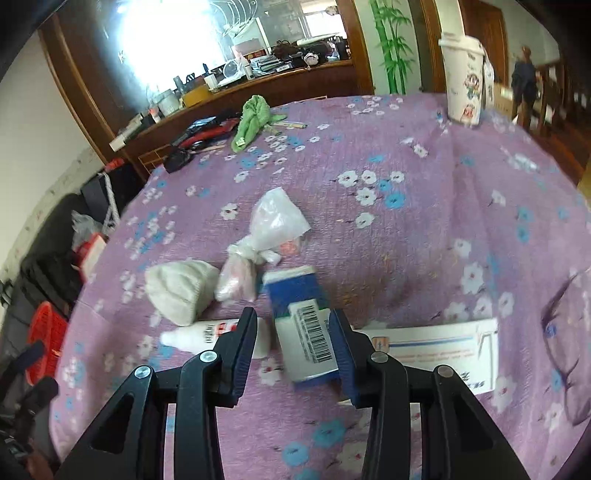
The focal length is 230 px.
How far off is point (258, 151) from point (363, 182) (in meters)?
0.211

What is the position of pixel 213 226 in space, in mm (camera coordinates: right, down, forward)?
(-97, -36, 271)

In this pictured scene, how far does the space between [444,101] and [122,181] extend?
4.574 ft

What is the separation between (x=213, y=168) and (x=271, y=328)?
32.8 cm

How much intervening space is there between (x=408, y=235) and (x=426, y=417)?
165mm

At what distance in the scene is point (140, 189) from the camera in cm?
108.3

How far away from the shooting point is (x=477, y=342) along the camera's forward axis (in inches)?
4.02

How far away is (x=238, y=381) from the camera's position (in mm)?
73

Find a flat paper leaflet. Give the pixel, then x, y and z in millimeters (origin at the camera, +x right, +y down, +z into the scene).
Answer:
(436,343), at (92, 57, 115)

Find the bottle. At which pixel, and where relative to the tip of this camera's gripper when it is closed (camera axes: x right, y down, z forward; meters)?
[207,334], offset (-0.062, 0.022, 0.021)

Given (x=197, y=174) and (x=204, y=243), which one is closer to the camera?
(x=204, y=243)

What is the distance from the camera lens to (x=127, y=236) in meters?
0.337

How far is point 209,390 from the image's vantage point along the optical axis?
6.4 centimetres

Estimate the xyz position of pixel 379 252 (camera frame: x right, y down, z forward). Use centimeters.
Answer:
(7.7, -0.3, 18.9)

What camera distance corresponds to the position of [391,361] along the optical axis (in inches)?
2.86

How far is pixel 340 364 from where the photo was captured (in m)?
0.087

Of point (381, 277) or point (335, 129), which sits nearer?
point (381, 277)

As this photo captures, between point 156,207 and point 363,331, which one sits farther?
point 156,207

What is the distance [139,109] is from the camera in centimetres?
86.1
